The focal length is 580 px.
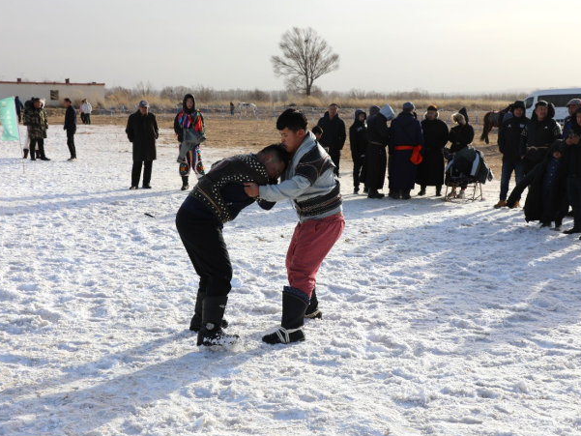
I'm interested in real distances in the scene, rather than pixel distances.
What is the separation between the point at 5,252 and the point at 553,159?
7.11 meters

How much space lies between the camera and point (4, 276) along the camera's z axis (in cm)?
583

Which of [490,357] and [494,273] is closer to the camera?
[490,357]

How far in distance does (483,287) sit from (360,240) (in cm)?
225

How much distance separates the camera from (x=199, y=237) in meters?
3.92

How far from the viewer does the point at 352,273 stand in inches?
244

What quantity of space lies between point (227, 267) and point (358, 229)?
448cm

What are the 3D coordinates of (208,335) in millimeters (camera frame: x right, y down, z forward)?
(-586, 841, 4115)

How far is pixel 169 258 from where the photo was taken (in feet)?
21.9

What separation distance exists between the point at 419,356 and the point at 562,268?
9.82 feet

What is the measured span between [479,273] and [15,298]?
15.1 ft

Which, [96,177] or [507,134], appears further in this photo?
[96,177]

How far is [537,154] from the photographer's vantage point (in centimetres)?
864

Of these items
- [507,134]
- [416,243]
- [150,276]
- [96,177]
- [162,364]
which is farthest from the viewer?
[96,177]

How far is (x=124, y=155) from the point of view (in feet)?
57.7

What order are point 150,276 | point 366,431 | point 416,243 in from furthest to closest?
point 416,243 → point 150,276 → point 366,431

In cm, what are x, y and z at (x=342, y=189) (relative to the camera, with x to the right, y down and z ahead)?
(108, -58, 1188)

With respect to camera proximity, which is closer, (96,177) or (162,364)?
(162,364)

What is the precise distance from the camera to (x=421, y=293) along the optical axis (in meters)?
5.52

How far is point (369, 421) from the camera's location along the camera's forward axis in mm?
3177

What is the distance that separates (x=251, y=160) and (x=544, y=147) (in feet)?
20.5

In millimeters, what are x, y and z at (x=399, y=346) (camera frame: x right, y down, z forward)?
(805, 947, 4252)

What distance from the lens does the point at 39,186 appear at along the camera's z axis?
11.3 metres
